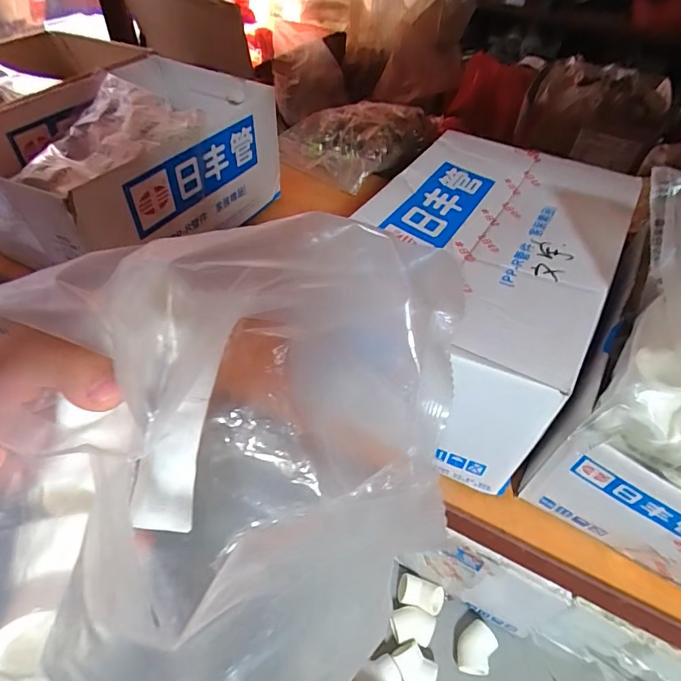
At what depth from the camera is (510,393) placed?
274 mm

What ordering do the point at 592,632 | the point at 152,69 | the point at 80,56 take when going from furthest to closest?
the point at 80,56 > the point at 152,69 > the point at 592,632

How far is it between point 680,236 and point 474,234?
141mm

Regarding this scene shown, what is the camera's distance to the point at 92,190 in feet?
1.275

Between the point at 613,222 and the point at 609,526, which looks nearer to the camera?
the point at 609,526

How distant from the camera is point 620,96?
676mm

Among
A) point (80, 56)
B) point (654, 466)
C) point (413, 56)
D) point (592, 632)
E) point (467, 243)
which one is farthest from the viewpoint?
point (413, 56)

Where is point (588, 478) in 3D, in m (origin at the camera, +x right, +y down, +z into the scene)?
(0.160, 0.089, 0.288)

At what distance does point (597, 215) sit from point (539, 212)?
0.048 meters

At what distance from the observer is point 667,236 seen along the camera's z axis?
0.917ft

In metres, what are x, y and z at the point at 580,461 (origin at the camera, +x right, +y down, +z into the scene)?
(0.153, 0.077, 0.285)

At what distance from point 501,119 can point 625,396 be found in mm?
706

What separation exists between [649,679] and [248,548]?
2.117ft

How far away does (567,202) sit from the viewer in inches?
16.00

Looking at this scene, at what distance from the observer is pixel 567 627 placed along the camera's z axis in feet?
1.774

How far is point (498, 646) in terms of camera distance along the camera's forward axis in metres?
0.540

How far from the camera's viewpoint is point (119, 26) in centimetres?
84.0

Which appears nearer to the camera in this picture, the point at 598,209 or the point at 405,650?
the point at 598,209

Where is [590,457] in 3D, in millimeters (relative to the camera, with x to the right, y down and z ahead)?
(155, 72, 277)

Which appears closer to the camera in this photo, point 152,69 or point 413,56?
point 152,69

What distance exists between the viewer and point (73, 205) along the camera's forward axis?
37.7 cm

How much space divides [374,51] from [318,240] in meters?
0.875

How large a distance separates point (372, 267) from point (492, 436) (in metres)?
0.196
